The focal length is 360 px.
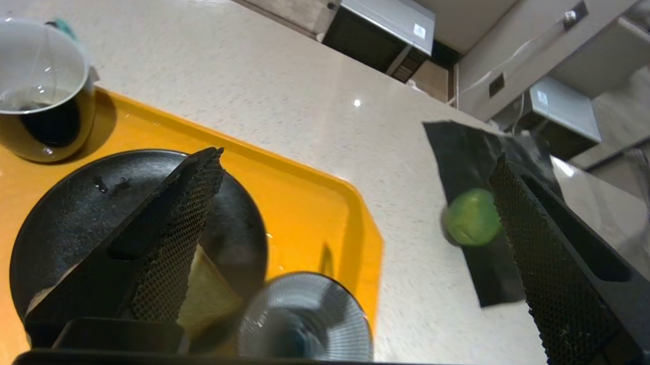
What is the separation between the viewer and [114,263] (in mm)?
74

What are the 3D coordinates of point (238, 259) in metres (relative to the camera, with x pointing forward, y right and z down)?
(0.343, -0.083, 0.074)

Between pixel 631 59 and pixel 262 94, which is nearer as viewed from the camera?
pixel 262 94

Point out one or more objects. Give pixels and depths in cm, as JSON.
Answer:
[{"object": "black sheet", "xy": [480, 164], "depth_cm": 56.4}]

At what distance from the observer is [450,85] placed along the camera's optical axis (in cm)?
210.1

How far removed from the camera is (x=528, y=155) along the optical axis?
620 millimetres

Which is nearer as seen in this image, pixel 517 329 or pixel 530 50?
pixel 517 329

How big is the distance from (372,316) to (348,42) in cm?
156.4

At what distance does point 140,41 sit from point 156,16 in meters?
0.05

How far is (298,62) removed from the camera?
51.0 centimetres

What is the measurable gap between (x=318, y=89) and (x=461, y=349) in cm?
37.8

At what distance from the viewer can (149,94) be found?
39.7cm

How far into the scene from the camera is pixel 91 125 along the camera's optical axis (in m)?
0.32

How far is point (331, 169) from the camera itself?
45.1 cm

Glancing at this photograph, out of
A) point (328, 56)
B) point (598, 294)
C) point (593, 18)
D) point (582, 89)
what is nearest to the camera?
point (598, 294)

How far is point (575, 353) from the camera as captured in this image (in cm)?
7.8

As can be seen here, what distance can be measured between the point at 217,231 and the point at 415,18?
1.72 metres

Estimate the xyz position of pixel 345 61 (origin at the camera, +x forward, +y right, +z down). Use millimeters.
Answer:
(551, 33, -189)
